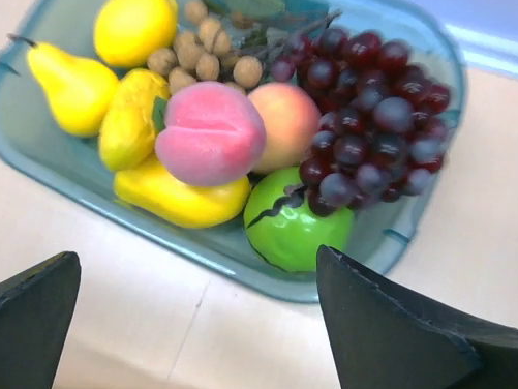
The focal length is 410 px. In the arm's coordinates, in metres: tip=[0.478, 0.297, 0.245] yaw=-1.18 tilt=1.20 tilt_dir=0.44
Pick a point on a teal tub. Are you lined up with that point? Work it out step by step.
Teal tub: at (33, 161)
Going straight down, the gripper lands at: (238, 305)
Gap right in the picture: about -0.153 m
Gap up in the picture: about 0.106 m
Picture right, in the arm's axes = (cos(yaw), sin(yaw)) = (cos(-1.18), sin(-1.18)) = (0.381, -0.925)
Picture up, in the arm's axes = (-sin(yaw), cos(yaw)) = (0.925, 0.381)
Move = gap right * picture right + gap up * picture up = -0.153 * (0.381, -0.925) + 0.106 * (0.925, 0.381) = (0.040, 0.182) m
New position = tip + move = (0.478, 0.297) + (0.040, 0.182) = (0.518, 0.479) m
Distance to move = sqrt(0.040^2 + 0.182^2) = 0.186 m
Lined up (within 0.02 m)? 0.186 >= 0.02, so no
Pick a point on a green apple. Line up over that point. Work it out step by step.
Green apple: at (292, 229)
Going straight down, the gripper lands at: (238, 305)
Gap right in the picture: about 0.044 m
Gap up in the picture: about 0.044 m
Picture right, in the arm's axes = (cos(yaw), sin(yaw)) = (cos(-1.18), sin(-1.18)) = (0.381, -0.925)
Picture up, in the arm's axes = (-sin(yaw), cos(yaw)) = (0.925, 0.381)
Move = gap right * picture right + gap up * picture up = 0.044 * (0.381, -0.925) + 0.044 * (0.925, 0.381) = (0.057, -0.024) m
New position = tip + move = (0.478, 0.297) + (0.057, -0.024) = (0.535, 0.273) m
Distance to move = sqrt(0.057^2 + (-0.024)^2) = 0.062 m
Lined up before moving (within 0.02 m)? 0.062 >= 0.02, so no
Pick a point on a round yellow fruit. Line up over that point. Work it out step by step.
Round yellow fruit: at (134, 25)
Going straight down, the gripper lands at: (238, 305)
Gap right in the picture: about -0.082 m
Gap up in the picture: about 0.244 m
Picture right, in the arm's axes = (cos(yaw), sin(yaw)) = (cos(-1.18), sin(-1.18)) = (0.381, -0.925)
Picture up, in the arm's axes = (-sin(yaw), cos(yaw)) = (0.925, 0.381)
Move = gap right * picture right + gap up * picture up = -0.082 * (0.381, -0.925) + 0.244 * (0.925, 0.381) = (0.194, 0.169) m
New position = tip + move = (0.478, 0.297) + (0.194, 0.169) = (0.672, 0.466) m
Distance to move = sqrt(0.194^2 + 0.169^2) = 0.257 m
Lined up before moving (within 0.02 m)? 0.257 >= 0.02, so no
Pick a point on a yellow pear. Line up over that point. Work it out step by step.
Yellow pear: at (69, 84)
Going straight down, the gripper lands at: (238, 305)
Gap right in the picture: about -0.134 m
Gap up in the picture: about 0.179 m
Picture right, in the arm's axes = (cos(yaw), sin(yaw)) = (cos(-1.18), sin(-1.18)) = (0.381, -0.925)
Picture up, in the arm's axes = (-sin(yaw), cos(yaw)) = (0.925, 0.381)
Move = gap right * picture right + gap up * picture up = -0.134 * (0.381, -0.925) + 0.179 * (0.925, 0.381) = (0.115, 0.192) m
New position = tip + move = (0.478, 0.297) + (0.115, 0.192) = (0.593, 0.489) m
Distance to move = sqrt(0.115^2 + 0.192^2) = 0.224 m
Lined up before moving (within 0.02 m)? 0.224 >= 0.02, so no
